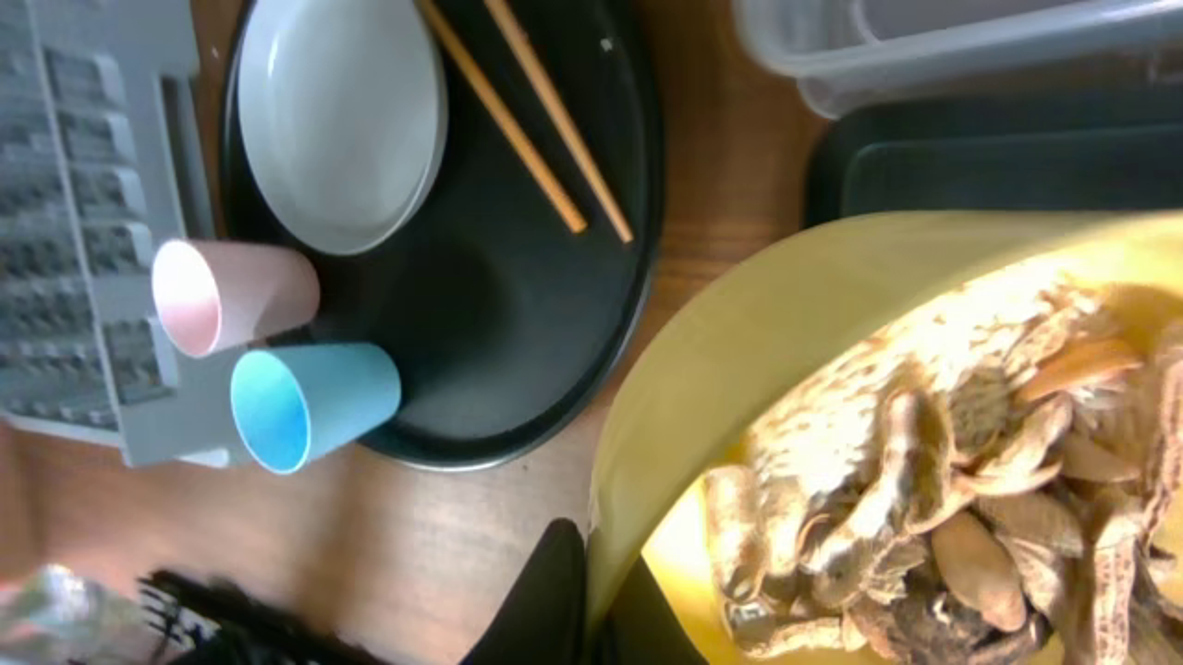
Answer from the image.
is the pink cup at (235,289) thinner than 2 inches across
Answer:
Nope.
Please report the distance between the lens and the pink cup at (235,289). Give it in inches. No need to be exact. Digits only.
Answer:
15
